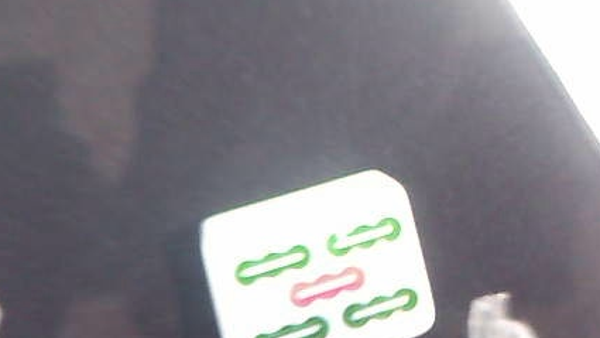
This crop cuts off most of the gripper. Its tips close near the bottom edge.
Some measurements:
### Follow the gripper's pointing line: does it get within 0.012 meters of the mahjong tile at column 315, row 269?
No

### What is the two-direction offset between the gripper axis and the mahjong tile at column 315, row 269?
It's 0.5 inches to the right and 0.9 inches down.

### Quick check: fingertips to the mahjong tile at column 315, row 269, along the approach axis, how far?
Roughly 1.3 inches ahead of the tips.

